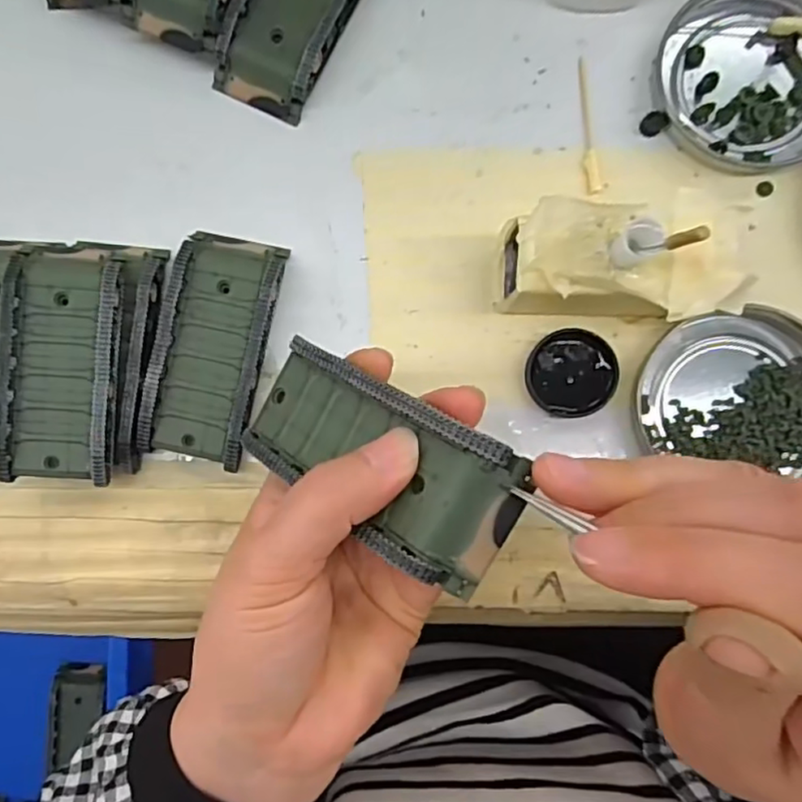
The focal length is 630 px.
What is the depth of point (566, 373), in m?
0.26
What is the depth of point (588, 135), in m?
0.27
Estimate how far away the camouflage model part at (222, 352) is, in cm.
26.8
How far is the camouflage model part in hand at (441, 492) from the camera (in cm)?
19.5
